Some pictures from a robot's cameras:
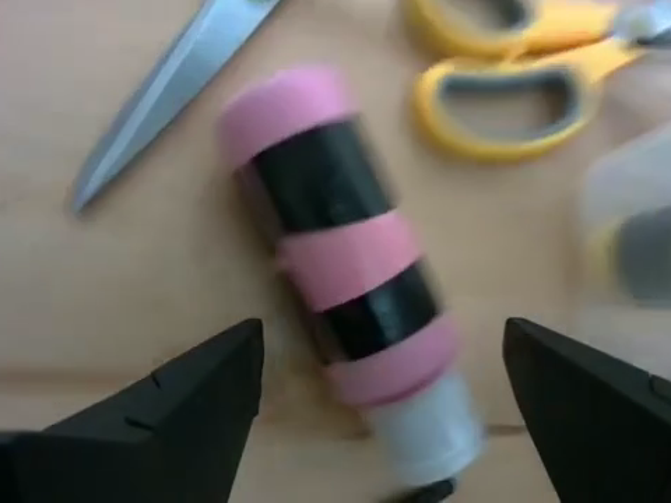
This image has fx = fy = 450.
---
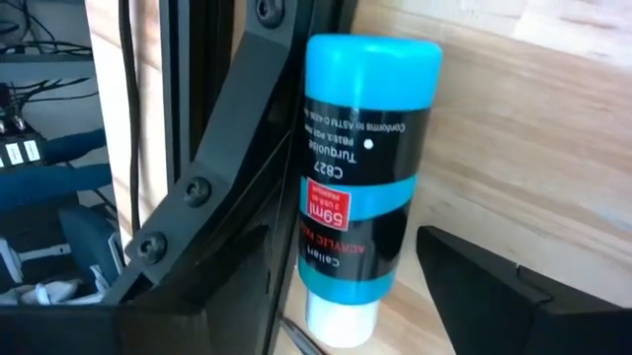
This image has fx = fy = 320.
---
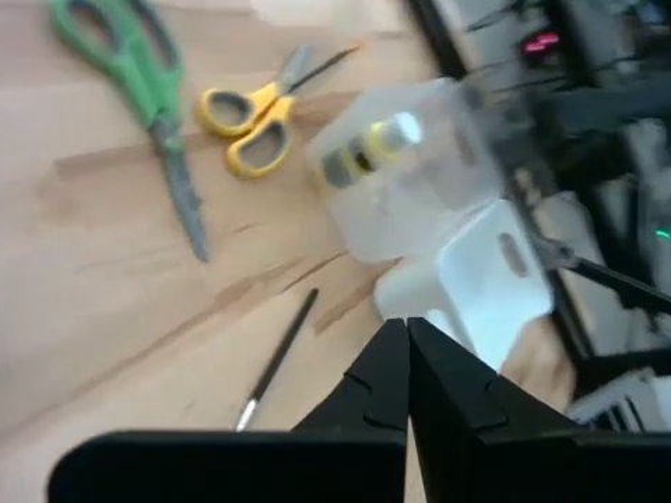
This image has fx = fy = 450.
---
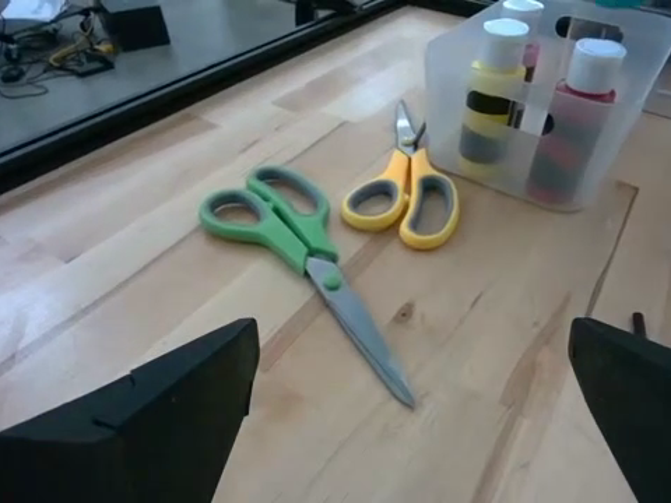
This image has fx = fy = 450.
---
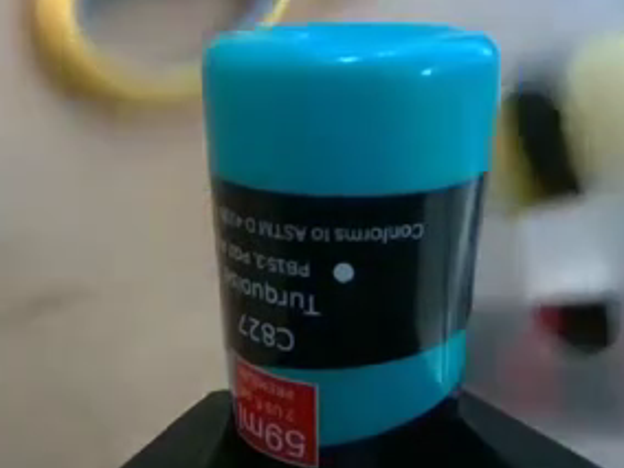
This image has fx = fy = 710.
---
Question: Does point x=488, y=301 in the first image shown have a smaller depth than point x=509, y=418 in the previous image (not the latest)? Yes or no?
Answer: yes

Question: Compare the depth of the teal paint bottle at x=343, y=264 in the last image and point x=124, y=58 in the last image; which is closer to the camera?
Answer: the teal paint bottle at x=343, y=264 in the last image

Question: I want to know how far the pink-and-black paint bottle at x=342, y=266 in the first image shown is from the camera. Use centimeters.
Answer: ~10.2 centimeters

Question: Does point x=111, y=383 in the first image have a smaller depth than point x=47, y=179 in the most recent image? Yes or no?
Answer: yes

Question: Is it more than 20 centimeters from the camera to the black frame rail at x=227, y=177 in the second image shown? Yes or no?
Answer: no

